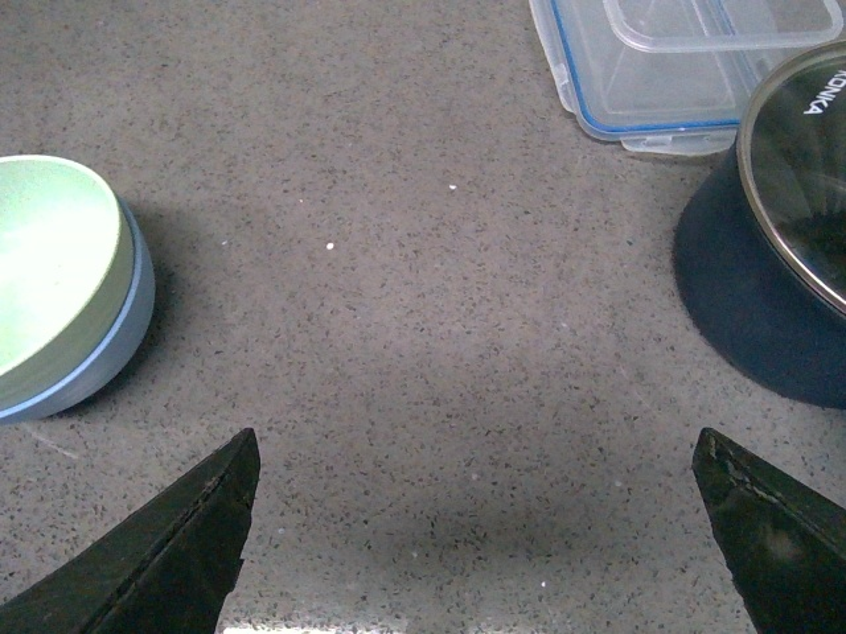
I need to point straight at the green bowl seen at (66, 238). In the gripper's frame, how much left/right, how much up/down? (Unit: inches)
left by 8.0 inches; down by 1.3 inches
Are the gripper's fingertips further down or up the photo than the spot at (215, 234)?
down
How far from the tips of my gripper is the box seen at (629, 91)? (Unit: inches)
11.2 inches
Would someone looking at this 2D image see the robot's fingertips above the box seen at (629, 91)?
no
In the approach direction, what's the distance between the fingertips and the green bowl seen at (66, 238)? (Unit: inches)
7.6 inches
